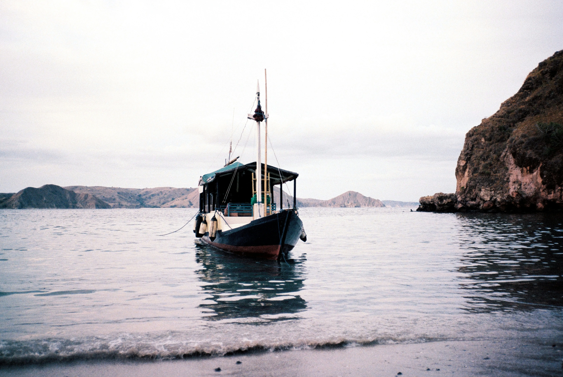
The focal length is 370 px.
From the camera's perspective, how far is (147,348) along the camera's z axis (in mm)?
5547

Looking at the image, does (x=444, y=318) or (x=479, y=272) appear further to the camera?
(x=479, y=272)

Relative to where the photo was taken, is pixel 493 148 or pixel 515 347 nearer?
pixel 515 347

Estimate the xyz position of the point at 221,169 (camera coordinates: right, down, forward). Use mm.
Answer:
(-3350, -1064, 20328)

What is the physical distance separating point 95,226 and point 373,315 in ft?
167

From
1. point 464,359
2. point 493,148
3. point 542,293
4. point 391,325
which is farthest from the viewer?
point 493,148

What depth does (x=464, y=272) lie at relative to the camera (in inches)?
500

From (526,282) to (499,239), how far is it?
1457cm

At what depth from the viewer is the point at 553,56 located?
261 feet

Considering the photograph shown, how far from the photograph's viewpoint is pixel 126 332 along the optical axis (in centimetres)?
645

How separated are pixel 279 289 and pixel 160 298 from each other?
10.7 feet

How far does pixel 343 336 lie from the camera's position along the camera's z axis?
19.8 feet

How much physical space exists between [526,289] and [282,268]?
321 inches

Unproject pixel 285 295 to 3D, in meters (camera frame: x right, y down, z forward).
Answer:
(0.10, 2.82, 9.62)

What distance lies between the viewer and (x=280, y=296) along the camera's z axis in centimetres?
952

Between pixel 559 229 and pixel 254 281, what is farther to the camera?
pixel 559 229

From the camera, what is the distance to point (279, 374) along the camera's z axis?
461 centimetres

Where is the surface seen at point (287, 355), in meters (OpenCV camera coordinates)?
(0.09, 2.40, 5.27)

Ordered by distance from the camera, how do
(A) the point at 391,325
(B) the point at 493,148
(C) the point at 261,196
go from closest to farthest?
1. (A) the point at 391,325
2. (C) the point at 261,196
3. (B) the point at 493,148

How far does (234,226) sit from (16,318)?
11.2 m

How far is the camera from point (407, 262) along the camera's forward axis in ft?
52.1

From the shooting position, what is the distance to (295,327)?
661 centimetres

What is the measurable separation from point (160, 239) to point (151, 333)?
25.2 meters
